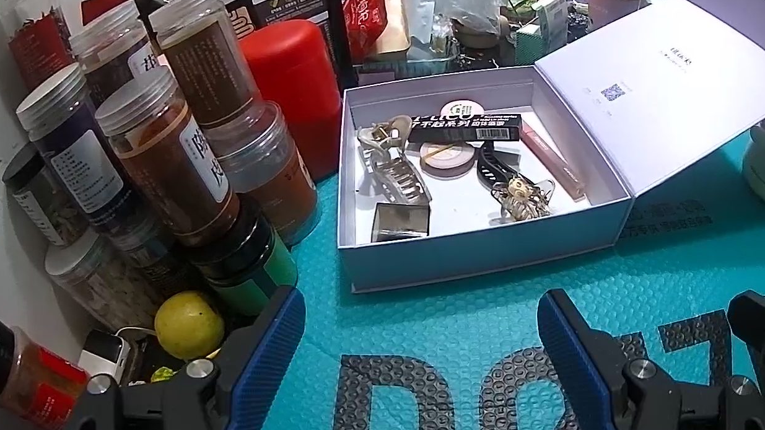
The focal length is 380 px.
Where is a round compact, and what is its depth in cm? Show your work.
Position in the image: (441, 160)
Edge pixels: (420, 160), (474, 159)
Size in pixels = sqrt((474 - 420)^2 + (160 - 159)^2) = 54 px
Actual size: about 5.3 cm
Distance from the camera = focal length * actual size / size in pixels = 380 * 5.3 / 54 = 37.3 cm
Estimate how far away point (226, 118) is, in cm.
26.7
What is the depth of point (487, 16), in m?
0.483
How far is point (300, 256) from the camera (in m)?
0.326
